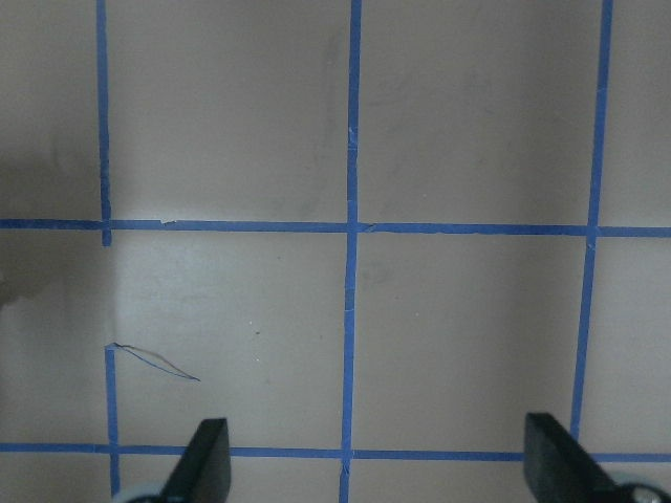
What's the camera depth reading for point (481, 321), in m? Roughly is fine. Number only.

0.50

What depth does the camera see point (403, 314) at, in m? Roughly is fine. Number only.

0.50

Estimate how far from the lens point (600, 445) is. (Unit: m) Roughly is fine. Number only.

0.51

Tell me how far it is between point (455, 305) and point (159, 279). (Unit: m) Roughly is fine. Number only.

0.30

Point (107, 205) is how far from the camera, in m? Roughly is fine. Number only.

0.49

Depth estimate for point (159, 279), please. (Unit: m) Roughly is fine. Number only.

0.49

